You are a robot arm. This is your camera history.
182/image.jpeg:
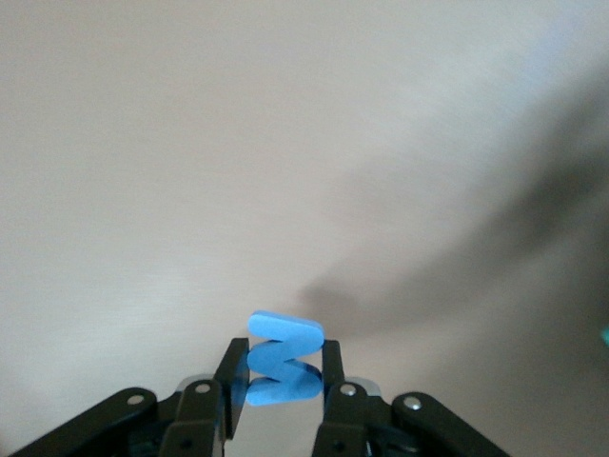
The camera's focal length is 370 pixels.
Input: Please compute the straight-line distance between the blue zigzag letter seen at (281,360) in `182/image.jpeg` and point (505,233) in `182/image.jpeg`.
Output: 13.1 cm.
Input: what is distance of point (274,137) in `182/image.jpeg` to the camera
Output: 19.9 cm.
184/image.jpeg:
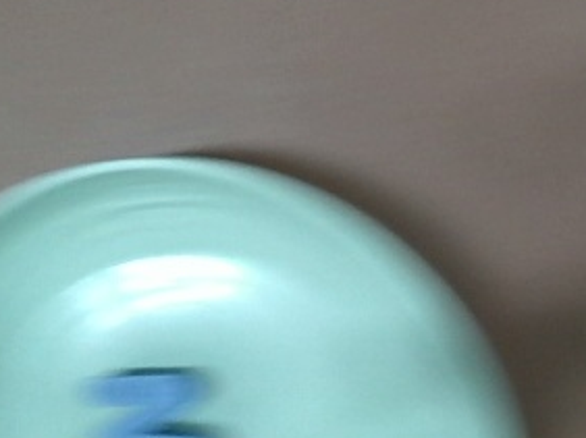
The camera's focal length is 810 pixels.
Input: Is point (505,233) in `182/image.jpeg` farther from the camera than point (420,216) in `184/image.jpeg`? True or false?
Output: False.
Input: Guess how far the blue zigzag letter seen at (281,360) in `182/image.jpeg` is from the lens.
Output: 14.5 cm.
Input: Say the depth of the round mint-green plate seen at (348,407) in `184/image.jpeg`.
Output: 24.2 cm.
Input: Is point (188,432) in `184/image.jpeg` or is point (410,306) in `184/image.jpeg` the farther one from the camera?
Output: Point (188,432) in `184/image.jpeg`.
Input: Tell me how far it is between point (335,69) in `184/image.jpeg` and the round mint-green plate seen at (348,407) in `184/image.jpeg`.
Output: 10.1 cm.
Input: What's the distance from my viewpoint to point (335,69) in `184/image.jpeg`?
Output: 24.0 cm.
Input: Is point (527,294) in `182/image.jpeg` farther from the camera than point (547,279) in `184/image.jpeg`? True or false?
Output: False.
